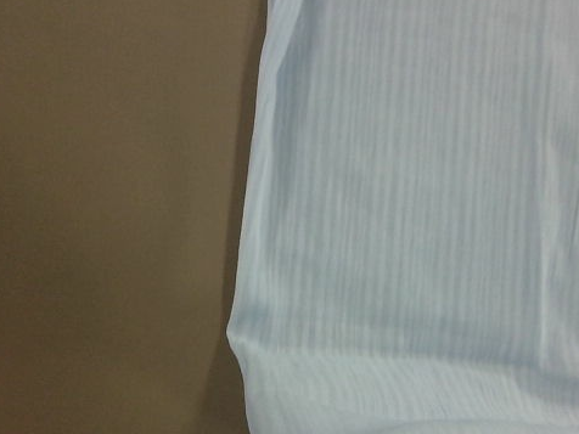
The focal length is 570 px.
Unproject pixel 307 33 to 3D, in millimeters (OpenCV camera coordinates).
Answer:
(8, -85, 265)

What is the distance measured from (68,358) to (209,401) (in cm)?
6.2

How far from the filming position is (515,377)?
259 millimetres

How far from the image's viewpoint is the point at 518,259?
0.27 metres

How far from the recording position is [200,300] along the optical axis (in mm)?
246

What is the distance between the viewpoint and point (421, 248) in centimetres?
26.1

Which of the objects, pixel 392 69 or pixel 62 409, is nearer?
pixel 62 409

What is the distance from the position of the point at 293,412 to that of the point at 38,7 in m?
0.20

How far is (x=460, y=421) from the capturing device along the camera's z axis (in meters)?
0.24

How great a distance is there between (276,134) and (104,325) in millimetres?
113

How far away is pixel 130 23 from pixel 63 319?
5.21 inches

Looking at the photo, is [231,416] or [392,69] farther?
[392,69]

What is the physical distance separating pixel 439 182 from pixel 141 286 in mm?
143

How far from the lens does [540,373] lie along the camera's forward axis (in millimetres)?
260

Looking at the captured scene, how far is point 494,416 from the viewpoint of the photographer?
254mm

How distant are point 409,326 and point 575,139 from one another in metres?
0.12

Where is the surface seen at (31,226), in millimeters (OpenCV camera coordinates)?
(-110, 4, 242)

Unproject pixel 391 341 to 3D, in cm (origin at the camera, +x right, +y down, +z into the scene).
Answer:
(4.6, 5.6, 25.5)

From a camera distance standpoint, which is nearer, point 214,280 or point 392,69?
point 214,280

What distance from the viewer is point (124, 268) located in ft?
0.80

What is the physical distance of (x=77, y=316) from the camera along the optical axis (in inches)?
9.44
